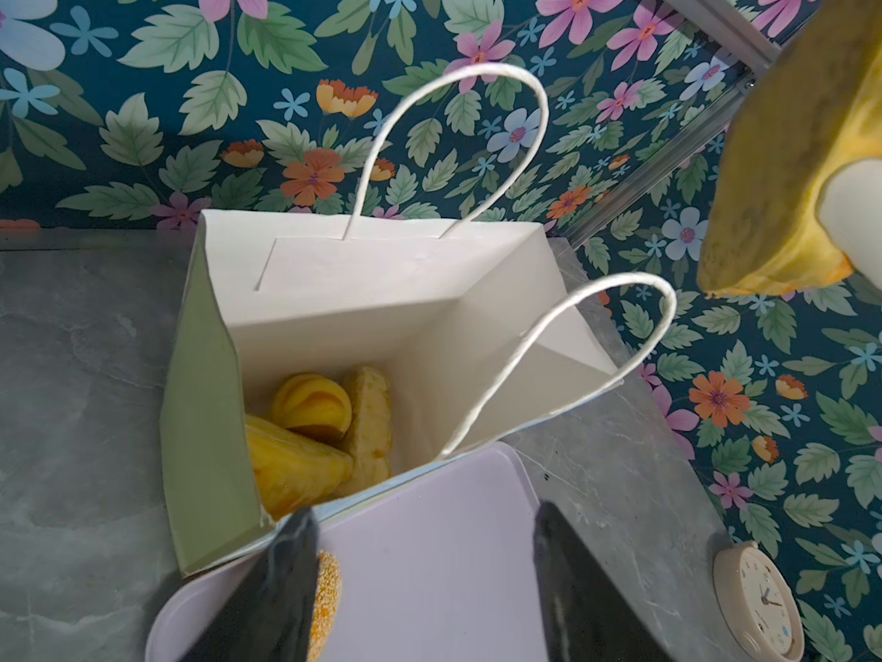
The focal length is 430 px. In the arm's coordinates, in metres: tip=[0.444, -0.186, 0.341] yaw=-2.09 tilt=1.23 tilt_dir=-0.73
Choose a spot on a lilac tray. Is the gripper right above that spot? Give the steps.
Lilac tray: at (431, 546)
Going straight down, the gripper lands at: (200, 634)
Gap right in the picture ~ 0.188 m
Gap up in the picture ~ 0.067 m
Picture right, in the arm's axes = (cos(yaw), sin(yaw)) = (cos(-2.09), sin(-2.09)) = (-0.496, -0.868)
Picture up, in the arm's axes = (-sin(yaw), cos(yaw)) = (0.868, -0.496)
Move = gap right * picture right + gap up * picture up = 0.188 * (-0.496, -0.868) + 0.067 * (0.868, -0.496) = (-0.035, -0.196) m
Goal = tip + move = (0.444, -0.186) + (-0.035, -0.196) = (0.409, -0.382) m
Distance to move = sqrt((-0.035)**2 + (-0.196)**2) = 0.199 m
Lined up (within 0.02 m)? 0.199 >= 0.02, so no
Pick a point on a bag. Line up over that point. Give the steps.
Bag: at (431, 299)
Going straight down, the gripper lands at: (200, 634)
Gap right in the picture ~ 0.080 m
Gap up in the picture ~ 0.184 m
Picture right, in the arm's axes = (cos(yaw), sin(yaw)) = (cos(-2.09), sin(-2.09)) = (-0.496, -0.868)
Picture up, in the arm's axes = (-sin(yaw), cos(yaw)) = (0.868, -0.496)
Move = gap right * picture right + gap up * picture up = 0.080 * (-0.496, -0.868) + 0.184 * (0.868, -0.496) = (0.120, -0.161) m
Goal = tip + move = (0.444, -0.186) + (0.120, -0.161) = (0.564, -0.347) m
Distance to move = sqrt(0.120**2 + (-0.161)**2) = 0.201 m
Already lined up (within 0.02 m)? 0.201 >= 0.02, so no
